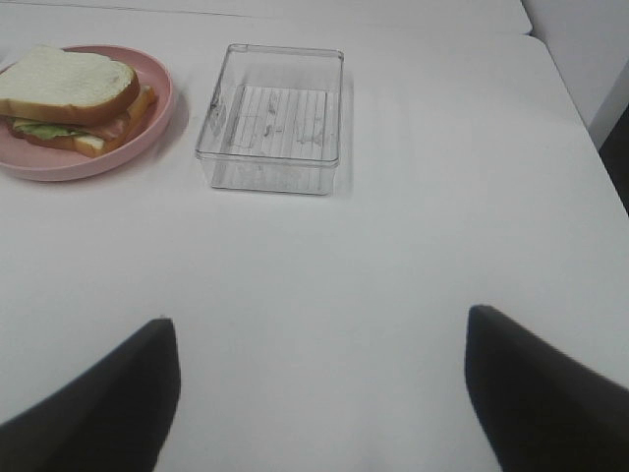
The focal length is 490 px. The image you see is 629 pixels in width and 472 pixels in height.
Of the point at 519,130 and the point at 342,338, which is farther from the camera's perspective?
the point at 519,130

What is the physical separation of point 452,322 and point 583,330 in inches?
3.95

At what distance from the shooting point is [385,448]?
1.069 ft

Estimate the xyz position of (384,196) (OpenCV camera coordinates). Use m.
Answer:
(0.067, -0.021, 0.472)

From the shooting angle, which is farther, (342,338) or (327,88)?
(327,88)

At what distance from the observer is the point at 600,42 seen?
52.6cm

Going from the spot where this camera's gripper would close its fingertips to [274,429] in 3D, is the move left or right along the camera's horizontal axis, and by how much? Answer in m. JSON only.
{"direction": "left", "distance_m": 0.027}

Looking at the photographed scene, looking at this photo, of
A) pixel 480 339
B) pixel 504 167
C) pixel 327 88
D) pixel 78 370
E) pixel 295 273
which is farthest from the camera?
pixel 327 88

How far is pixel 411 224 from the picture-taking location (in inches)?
17.71

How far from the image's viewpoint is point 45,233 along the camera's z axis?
433mm

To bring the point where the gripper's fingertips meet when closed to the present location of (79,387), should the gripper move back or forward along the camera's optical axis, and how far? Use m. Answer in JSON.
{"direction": "back", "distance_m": 0.035}

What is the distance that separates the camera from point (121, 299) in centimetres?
39.3

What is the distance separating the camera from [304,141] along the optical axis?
0.52m

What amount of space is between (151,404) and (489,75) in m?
0.60

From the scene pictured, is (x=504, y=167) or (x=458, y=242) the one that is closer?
(x=458, y=242)

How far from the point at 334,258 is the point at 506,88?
325 millimetres

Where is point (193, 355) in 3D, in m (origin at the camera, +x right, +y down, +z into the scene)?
(-0.090, 0.101, 0.364)

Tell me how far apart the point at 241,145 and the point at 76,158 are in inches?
6.31

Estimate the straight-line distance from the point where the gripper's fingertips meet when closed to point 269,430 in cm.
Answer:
24.1

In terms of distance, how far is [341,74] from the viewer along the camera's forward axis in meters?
0.55

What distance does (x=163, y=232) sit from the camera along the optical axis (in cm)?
43.7

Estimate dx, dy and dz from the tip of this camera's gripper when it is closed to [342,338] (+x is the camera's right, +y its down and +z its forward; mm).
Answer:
(21, 61, 255)

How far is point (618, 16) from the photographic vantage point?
1.626ft

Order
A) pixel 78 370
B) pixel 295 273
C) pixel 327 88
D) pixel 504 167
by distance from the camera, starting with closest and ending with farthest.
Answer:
1. pixel 78 370
2. pixel 295 273
3. pixel 504 167
4. pixel 327 88

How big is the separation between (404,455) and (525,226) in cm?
23.7

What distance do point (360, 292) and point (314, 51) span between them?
0.29m

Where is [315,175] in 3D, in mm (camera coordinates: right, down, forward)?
(1, -39, 453)
